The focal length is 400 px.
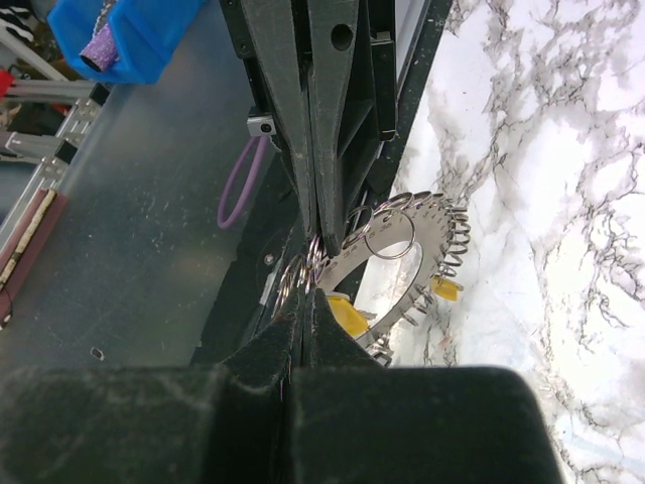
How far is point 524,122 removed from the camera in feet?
1.301

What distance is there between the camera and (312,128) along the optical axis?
152 mm

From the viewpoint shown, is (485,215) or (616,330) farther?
(485,215)

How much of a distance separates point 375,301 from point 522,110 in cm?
24.8

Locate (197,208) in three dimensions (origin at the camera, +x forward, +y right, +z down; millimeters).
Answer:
(505, -164, -46)

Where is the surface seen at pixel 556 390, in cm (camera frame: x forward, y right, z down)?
(30.3, 17.9, 11.3)

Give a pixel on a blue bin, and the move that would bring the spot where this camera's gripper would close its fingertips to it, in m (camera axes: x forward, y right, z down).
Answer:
(136, 30), offset (0.430, -0.273, -0.335)

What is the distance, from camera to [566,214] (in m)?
0.350

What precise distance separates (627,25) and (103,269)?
2.184ft

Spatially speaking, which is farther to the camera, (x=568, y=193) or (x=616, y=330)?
(x=568, y=193)

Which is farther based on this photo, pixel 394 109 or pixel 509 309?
pixel 509 309

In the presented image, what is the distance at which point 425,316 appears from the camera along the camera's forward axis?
359mm

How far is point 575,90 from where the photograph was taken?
0.390 metres

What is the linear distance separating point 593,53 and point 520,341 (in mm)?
305

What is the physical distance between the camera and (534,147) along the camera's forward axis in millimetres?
383

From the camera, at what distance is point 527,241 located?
13.88 inches

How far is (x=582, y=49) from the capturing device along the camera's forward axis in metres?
0.405

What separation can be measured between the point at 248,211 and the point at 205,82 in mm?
257
